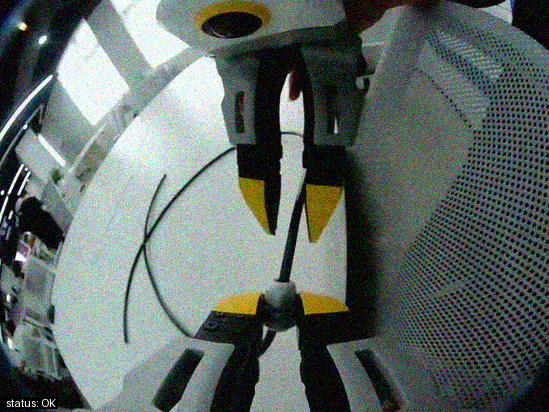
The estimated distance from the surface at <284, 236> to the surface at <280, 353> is 5.3 in.
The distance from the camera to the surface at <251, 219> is 10.4 in.
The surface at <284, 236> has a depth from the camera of 9.3 in.
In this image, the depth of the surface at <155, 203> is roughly 14.5 in.
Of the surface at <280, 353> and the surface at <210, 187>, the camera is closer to the surface at <280, 353>.
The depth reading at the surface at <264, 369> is 6.2 in.
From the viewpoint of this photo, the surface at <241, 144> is 4.7 in away.
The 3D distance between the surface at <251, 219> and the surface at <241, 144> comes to 6.2 in.
